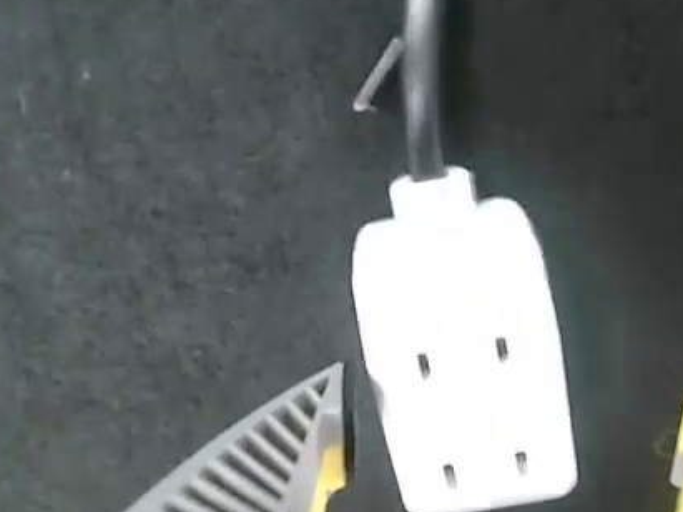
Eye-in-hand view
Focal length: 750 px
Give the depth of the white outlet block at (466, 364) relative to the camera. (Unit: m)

0.107

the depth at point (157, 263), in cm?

13.4

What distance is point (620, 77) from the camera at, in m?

0.116

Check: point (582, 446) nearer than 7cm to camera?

no

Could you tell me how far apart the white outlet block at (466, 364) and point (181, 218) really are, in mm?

55

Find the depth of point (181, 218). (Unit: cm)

13.0

